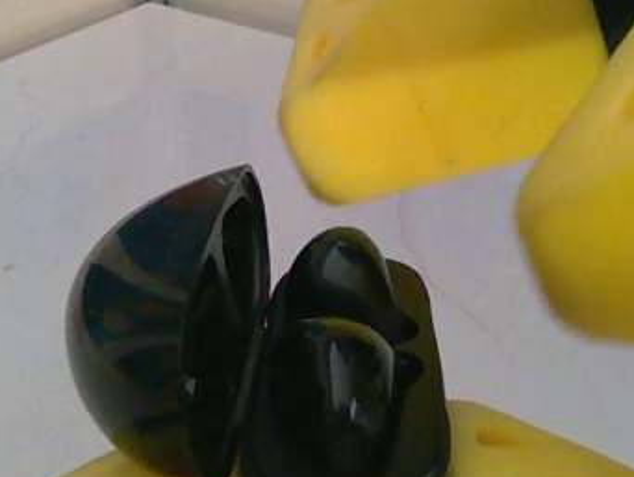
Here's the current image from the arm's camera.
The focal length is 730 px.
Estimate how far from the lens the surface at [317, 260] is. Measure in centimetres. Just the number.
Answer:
8.4
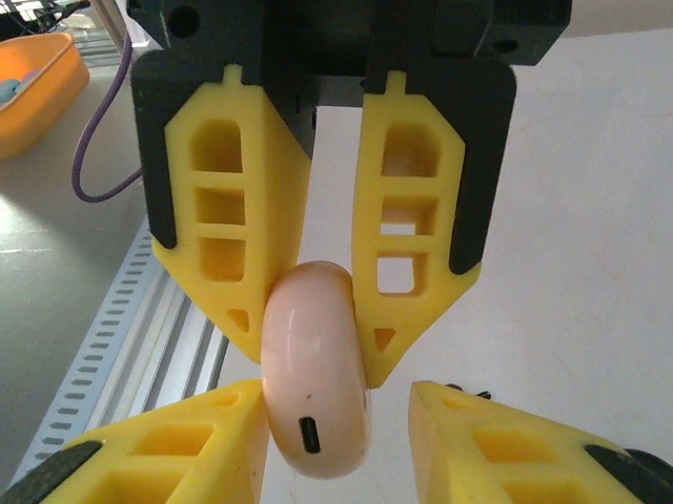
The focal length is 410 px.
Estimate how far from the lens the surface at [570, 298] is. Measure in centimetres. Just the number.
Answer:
31.3
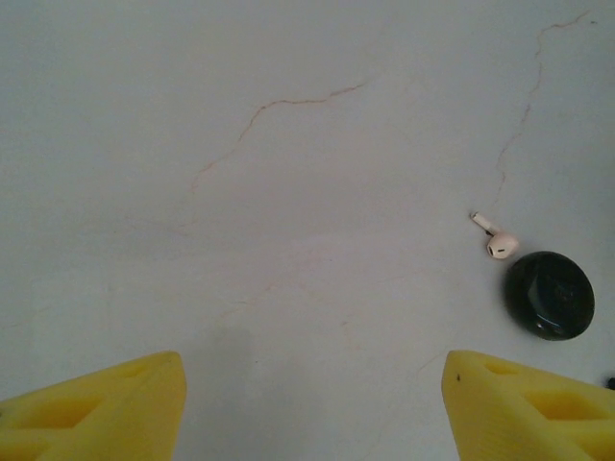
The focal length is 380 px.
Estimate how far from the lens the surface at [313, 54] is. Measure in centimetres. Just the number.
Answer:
23.8
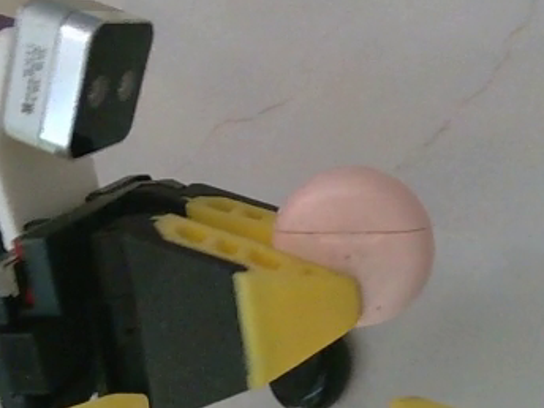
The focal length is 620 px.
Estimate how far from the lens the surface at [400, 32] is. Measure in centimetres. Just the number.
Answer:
35.3
